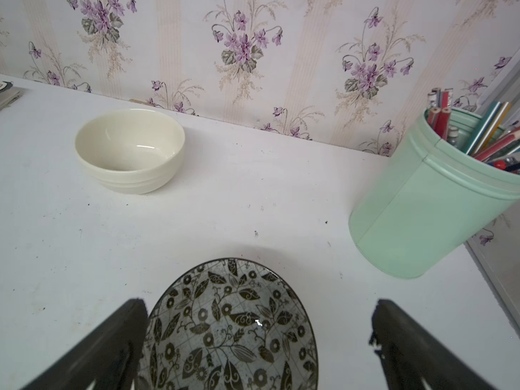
How far are the gripper fingertips from the cream-white bowl at (130, 143)? Roughly is fine. Don't use digits.
=> three hundred two millimetres
In the direction the fingers point, how far is the pencil cup at (437, 194) ahead of the jaws? Roughly is fine. Don't use digits.
=> one hundred eighteen millimetres
how much to nudge the hand left or right for the pencil cup at (437, 194)
Roughly is fine. Don't use digits.
=> one hundred fifty-seven millimetres to the right
